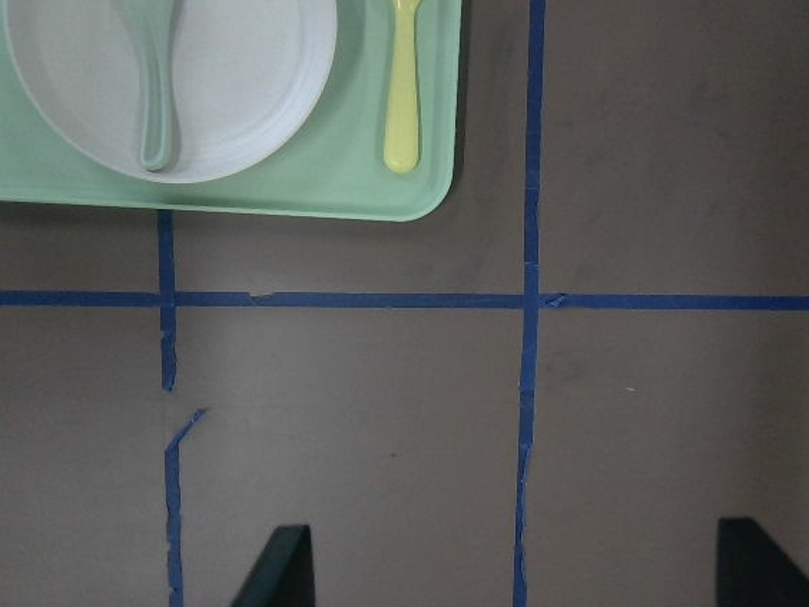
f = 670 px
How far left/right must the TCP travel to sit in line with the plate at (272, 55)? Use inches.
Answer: Left 5.4 in.
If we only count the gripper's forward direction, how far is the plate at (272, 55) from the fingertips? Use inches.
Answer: Approximately 11.3 in.
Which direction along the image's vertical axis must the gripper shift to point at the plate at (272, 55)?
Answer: Up.
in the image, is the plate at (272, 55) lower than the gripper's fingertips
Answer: No.
